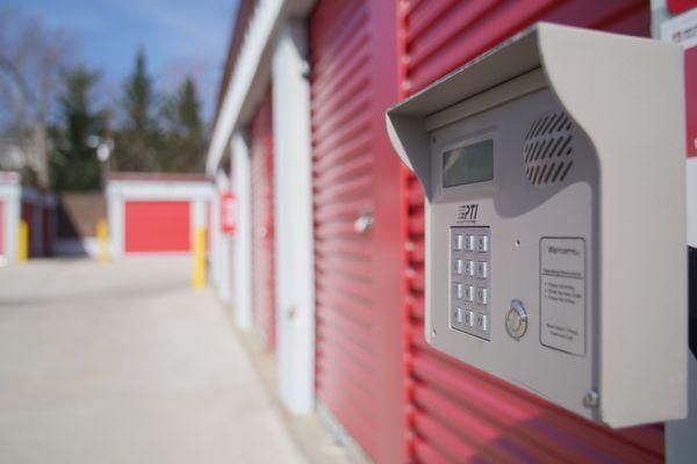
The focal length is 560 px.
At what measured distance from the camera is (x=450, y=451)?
231cm

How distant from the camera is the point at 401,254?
2697mm

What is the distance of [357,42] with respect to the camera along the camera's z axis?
3.34 metres

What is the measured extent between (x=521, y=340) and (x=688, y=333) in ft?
1.06

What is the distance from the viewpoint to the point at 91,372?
19.4 feet

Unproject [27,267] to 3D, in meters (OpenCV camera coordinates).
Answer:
(-11.34, 1.25, 19.80)

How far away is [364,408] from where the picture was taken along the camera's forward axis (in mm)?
3387

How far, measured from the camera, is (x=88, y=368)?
240 inches

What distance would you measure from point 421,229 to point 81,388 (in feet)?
14.2

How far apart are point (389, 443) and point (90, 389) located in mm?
3651

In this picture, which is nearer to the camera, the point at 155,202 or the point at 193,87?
the point at 155,202

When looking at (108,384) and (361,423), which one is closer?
(361,423)

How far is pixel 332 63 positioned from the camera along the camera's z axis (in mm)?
3893

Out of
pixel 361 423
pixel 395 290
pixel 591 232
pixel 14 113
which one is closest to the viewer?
pixel 591 232

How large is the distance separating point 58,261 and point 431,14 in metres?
24.4

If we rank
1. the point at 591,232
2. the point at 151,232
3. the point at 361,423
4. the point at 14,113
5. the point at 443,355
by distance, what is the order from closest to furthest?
the point at 591,232 < the point at 443,355 < the point at 361,423 < the point at 151,232 < the point at 14,113

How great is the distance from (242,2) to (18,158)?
42.5m

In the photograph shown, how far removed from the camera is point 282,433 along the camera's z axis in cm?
411

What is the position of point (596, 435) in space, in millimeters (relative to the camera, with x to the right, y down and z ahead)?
(661, 543, 1494)

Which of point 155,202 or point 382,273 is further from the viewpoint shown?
point 155,202

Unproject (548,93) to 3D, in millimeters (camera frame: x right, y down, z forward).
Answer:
(396, -274, 1108)

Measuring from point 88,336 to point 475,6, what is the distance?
7.40 meters

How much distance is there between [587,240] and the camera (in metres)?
0.98
